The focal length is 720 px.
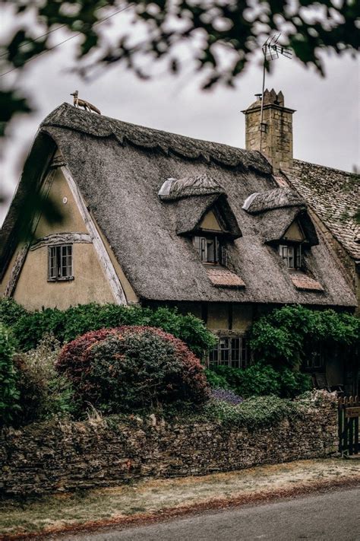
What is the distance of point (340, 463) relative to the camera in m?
14.9

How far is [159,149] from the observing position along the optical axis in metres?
21.9

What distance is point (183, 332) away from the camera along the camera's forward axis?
16.9 meters

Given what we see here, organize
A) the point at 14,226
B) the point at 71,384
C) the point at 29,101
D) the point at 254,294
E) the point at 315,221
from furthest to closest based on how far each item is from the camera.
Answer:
1. the point at 315,221
2. the point at 254,294
3. the point at 71,384
4. the point at 14,226
5. the point at 29,101

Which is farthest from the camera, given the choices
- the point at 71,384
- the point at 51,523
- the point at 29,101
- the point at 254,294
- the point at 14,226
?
the point at 254,294

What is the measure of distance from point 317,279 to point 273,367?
12.4 ft

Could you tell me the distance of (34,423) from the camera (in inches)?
444

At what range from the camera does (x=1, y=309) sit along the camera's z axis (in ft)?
66.6

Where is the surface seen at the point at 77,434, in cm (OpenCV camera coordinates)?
(-163, 261, 1145)

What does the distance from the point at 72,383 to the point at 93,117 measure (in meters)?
9.80

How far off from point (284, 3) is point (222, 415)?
35.6ft

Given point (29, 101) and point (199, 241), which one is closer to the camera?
point (29, 101)

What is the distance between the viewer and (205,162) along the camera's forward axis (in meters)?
23.1

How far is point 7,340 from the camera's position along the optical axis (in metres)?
11.3

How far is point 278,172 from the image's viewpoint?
26281mm

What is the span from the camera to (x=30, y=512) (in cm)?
1027

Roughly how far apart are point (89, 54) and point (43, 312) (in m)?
15.8

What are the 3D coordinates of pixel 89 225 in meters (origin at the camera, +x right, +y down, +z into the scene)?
(-2.36, -1.16, 18.73)

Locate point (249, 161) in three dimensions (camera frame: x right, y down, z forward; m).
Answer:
(2.36, -3.69, 24.50)

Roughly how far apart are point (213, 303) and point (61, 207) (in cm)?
1718

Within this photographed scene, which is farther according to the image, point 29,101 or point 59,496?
point 59,496

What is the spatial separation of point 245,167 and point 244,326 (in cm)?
641
